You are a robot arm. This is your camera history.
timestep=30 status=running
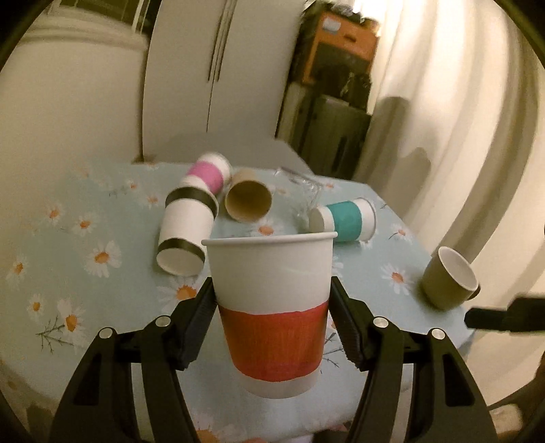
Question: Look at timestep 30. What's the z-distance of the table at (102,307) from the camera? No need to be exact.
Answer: about 0.16 metres

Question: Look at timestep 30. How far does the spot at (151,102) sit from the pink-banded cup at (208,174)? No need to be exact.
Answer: about 1.35 metres

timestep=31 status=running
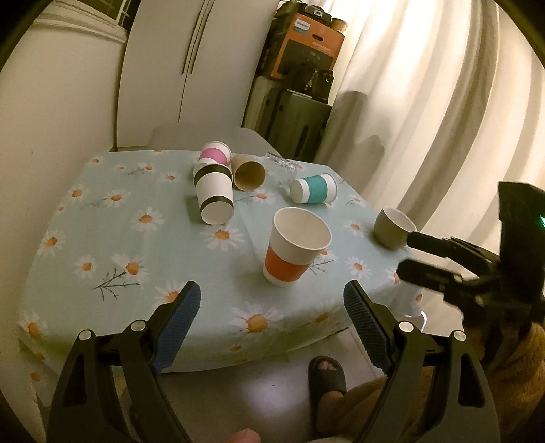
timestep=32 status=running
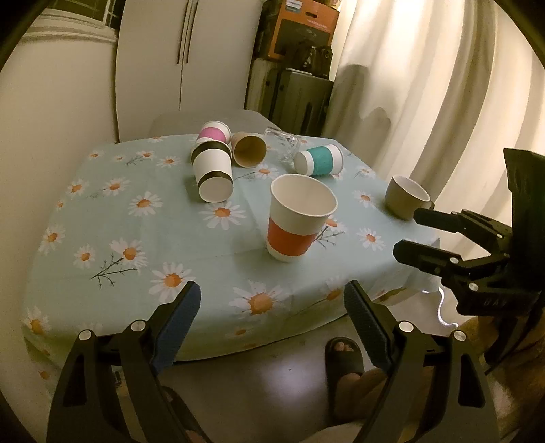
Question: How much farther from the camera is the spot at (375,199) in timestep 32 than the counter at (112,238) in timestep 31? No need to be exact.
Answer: 0.19 metres

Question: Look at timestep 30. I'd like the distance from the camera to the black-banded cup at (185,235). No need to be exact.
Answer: about 0.20 metres

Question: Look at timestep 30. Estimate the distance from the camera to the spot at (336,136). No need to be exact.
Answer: about 1.04 metres

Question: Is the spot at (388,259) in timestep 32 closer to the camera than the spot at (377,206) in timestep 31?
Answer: yep

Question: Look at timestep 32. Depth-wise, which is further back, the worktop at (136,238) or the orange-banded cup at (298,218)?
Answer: the worktop

